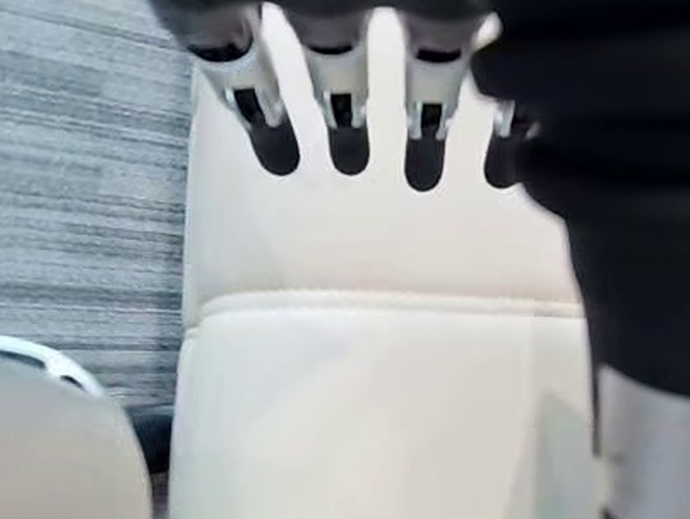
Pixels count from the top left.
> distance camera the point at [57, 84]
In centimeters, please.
approx. 61.1 cm
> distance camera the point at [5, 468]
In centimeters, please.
approx. 11.6 cm
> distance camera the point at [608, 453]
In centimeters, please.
approx. 6.4 cm
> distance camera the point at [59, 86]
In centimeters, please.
approx. 61.1 cm
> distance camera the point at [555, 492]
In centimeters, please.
approx. 20.5 cm
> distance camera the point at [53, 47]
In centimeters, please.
approx. 62.2 cm
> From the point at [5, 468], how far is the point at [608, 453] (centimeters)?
approx. 12.1 cm
